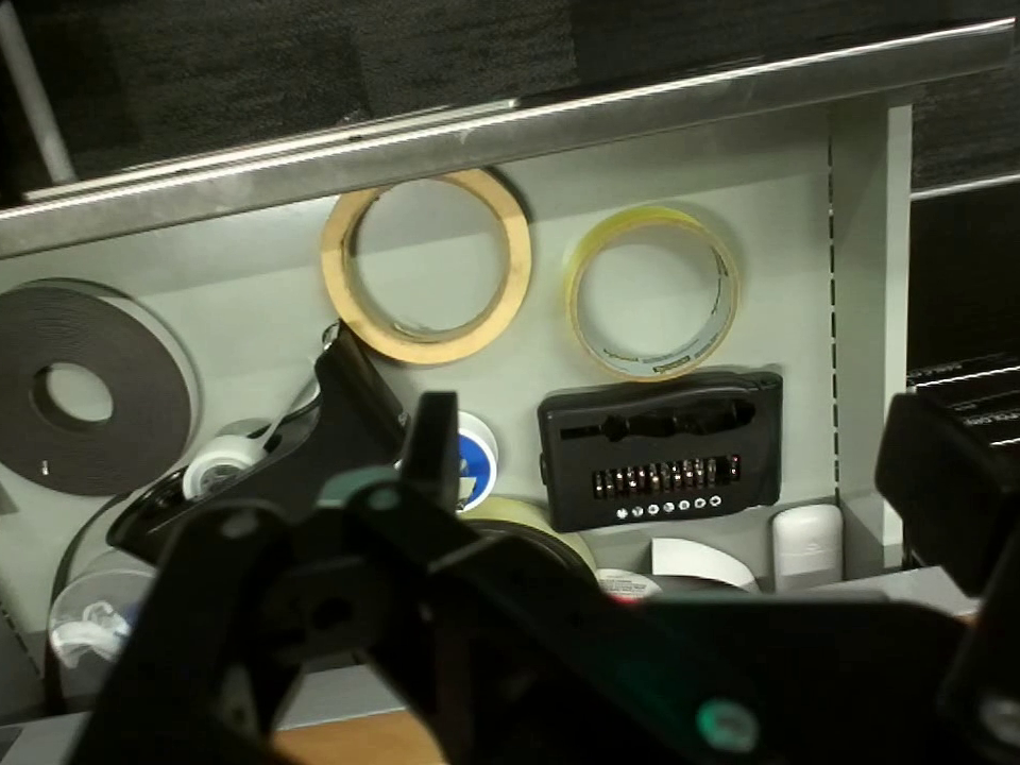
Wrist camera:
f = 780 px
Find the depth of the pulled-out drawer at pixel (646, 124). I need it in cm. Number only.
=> 31
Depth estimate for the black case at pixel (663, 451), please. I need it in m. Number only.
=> 0.43
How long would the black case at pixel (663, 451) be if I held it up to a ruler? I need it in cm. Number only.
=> 13
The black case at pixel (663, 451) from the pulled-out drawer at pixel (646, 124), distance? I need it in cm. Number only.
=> 18
